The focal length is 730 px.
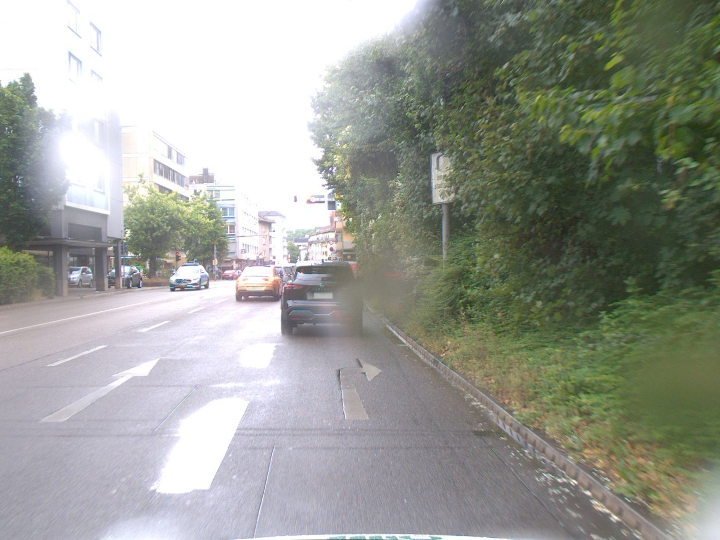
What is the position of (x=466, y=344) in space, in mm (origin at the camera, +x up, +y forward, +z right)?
(-1043, 10667, 1555)

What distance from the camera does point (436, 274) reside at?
41.6 ft

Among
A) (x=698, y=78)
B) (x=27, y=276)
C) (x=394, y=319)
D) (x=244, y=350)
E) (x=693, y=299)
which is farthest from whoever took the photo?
(x=27, y=276)

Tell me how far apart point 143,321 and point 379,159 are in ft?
24.9

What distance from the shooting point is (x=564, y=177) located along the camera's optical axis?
24.1ft

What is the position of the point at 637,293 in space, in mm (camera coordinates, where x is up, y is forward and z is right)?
(-223, 7414, 2813)

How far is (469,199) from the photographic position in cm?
889

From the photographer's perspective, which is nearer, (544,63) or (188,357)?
(544,63)

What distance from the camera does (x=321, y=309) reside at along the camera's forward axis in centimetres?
1515

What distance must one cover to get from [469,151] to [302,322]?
24.6ft

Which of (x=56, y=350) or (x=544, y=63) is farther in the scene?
(x=56, y=350)

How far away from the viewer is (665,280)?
703 cm

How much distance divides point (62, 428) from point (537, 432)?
444 centimetres

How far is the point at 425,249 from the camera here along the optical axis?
14585 mm

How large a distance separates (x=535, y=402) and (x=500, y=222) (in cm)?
226

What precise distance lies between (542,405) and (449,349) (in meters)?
4.84

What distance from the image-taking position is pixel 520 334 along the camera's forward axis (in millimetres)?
9406

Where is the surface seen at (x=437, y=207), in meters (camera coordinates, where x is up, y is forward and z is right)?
(1.08, 13.12, 1.39)

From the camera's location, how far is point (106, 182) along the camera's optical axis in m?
45.7

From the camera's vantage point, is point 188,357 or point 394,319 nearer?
point 188,357

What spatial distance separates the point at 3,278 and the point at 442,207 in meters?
23.7

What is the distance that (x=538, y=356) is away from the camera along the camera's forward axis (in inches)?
322

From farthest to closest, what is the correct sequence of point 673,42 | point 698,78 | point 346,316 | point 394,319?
point 394,319 → point 346,316 → point 673,42 → point 698,78
